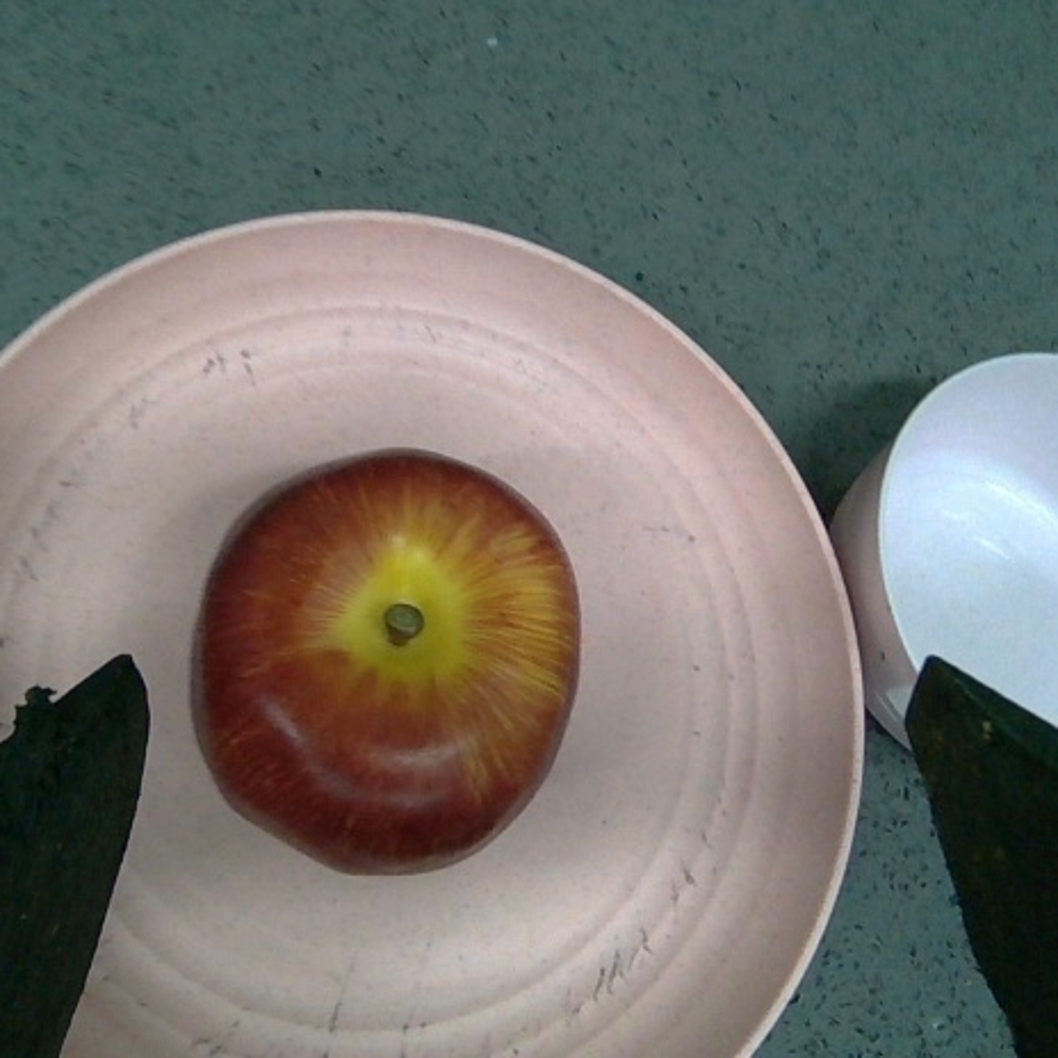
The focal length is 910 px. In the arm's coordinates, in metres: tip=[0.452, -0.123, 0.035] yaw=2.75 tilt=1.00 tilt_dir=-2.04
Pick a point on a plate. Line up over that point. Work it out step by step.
Plate: at (644, 920)
Where the gripper would land: (450, 779)
Gap right in the image ≈ 0.059 m
Gap up in the image ≈ -0.017 m
Image right, in the arm's axes = (cos(yaw), sin(yaw)) = (cos(2.75), sin(2.75)) = (-0.924, 0.382)
Image up, in the arm's axes = (-sin(yaw), cos(yaw)) = (-0.382, -0.924)
Move = gap right · image right + gap up · image up = 0.059 · (-0.924, 0.382) + (-0.017) · (-0.382, -0.924) = (-0.048, 0.038) m
New position = tip + move = (0.452, -0.123) + (-0.048, 0.038) = (0.404, -0.085) m
Distance to move = √((-0.048)² + 0.038²) = 0.061 m
Lined up already (within 0.02 m)? 0.061 ≥ 0.02, so no
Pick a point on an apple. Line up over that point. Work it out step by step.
Apple: at (391, 625)
Where the gripper would land: (450, 779)
Gap right in the image ≈ -0.011 m
Gap up in the image ≈ 0.024 m
Image right, in the arm's axes = (cos(yaw), sin(yaw)) = (cos(2.75), sin(2.75)) = (-0.924, 0.382)
Image up, in the arm's axes = (-sin(yaw), cos(yaw)) = (-0.382, -0.924)
Move = gap right · image right + gap up · image up = -0.011 · (-0.924, 0.382) + 0.024 · (-0.382, -0.924) = (0.001, -0.026) m
New position = tip + move = (0.452, -0.123) + (0.001, -0.026) = (0.453, -0.149) m
Distance to move = √(0.001² + (-0.026)²) = 0.026 m
Lined up already (within 0.02 m)? 0.026 ≥ 0.02, so no
